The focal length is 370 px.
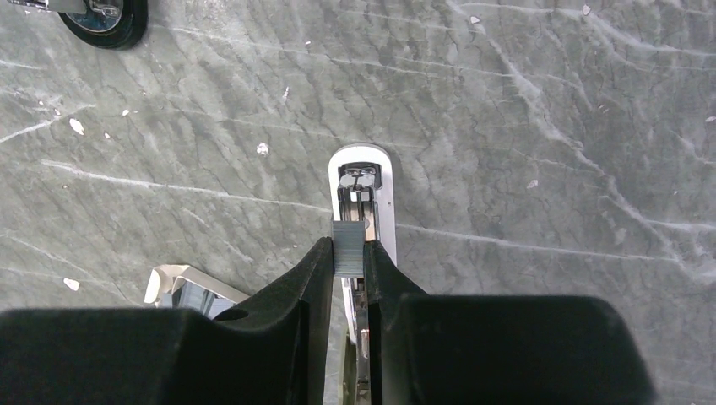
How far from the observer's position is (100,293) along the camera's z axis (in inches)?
8.97

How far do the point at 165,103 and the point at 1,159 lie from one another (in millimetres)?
104

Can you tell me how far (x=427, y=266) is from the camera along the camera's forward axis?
19.9 centimetres

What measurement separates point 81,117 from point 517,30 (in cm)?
20.7

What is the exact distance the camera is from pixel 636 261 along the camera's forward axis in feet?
0.616

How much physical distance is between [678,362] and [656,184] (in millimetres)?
121

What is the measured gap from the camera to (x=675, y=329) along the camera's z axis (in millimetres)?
204

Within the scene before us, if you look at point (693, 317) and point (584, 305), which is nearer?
point (584, 305)

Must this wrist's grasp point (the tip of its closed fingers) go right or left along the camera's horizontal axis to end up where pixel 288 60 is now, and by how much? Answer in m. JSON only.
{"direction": "left", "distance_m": 0.028}

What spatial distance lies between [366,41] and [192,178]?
11.1 centimetres

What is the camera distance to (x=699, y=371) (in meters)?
0.215

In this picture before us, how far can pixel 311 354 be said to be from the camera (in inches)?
3.24

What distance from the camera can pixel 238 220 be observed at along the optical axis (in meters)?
0.197

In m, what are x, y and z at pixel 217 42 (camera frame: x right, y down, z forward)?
(-0.064, -0.069, 0.159)

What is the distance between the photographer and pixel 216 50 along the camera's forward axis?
0.528 feet

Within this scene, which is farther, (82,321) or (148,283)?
(148,283)

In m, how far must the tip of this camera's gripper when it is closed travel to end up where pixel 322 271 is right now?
0.042

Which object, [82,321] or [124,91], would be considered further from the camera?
[124,91]

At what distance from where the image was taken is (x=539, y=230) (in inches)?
7.27

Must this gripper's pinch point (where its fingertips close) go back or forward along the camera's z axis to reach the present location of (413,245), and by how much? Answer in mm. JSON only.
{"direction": "forward", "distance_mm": 46}

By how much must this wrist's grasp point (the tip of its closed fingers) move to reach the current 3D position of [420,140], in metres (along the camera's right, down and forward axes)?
(0.032, -0.047, 0.021)

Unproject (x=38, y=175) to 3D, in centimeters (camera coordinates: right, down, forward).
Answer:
(-17.6, -1.4, 19.6)

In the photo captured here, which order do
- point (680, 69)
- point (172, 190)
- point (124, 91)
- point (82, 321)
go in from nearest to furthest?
point (82, 321) → point (680, 69) → point (124, 91) → point (172, 190)

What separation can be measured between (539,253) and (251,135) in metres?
0.158

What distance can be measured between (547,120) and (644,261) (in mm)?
96

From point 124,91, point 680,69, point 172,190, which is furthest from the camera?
point 172,190

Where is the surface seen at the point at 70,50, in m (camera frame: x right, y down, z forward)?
(-0.135, -0.069, 0.166)
